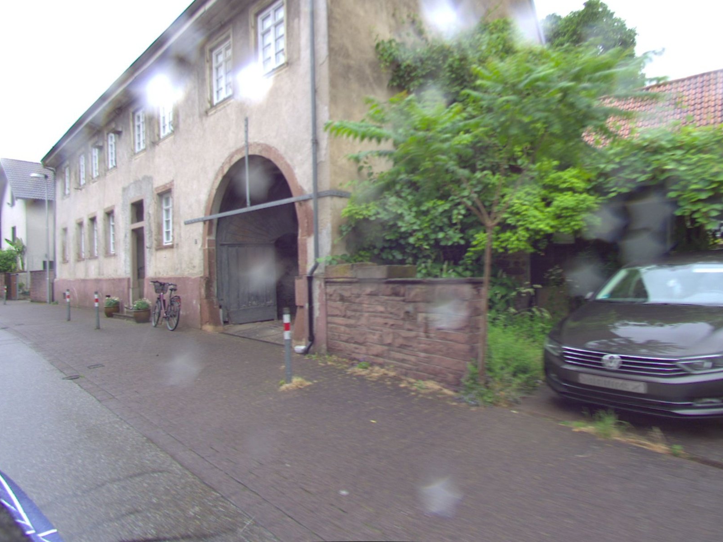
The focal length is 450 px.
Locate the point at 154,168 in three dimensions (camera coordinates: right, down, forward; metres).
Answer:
(-5.89, -2.84, 12.91)

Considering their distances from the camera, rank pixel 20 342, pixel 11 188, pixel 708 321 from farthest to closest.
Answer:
1. pixel 11 188
2. pixel 20 342
3. pixel 708 321

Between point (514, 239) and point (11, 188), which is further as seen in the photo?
point (11, 188)

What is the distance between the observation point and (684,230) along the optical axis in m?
8.57

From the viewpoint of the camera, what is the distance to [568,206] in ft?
21.6

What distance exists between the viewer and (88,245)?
17967 millimetres

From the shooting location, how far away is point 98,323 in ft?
42.5

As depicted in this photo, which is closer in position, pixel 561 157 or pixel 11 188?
pixel 561 157

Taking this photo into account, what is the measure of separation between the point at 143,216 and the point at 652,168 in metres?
14.3

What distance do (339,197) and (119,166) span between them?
11.1 meters

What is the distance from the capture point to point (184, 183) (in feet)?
37.2

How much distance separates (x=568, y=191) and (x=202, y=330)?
820cm

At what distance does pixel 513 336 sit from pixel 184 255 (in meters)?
8.75

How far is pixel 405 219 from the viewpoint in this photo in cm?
700

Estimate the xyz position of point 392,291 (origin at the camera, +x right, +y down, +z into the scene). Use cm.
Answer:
(41, 26, 592)

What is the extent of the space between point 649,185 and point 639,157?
961 millimetres

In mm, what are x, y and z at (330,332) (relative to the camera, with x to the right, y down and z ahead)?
(-504, 963, 7238)

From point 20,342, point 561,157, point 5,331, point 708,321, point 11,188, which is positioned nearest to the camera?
point 708,321

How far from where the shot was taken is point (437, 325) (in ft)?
17.2

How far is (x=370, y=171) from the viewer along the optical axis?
25.9 feet

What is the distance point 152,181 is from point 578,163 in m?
11.1

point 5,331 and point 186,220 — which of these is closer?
point 186,220

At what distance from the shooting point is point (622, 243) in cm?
839
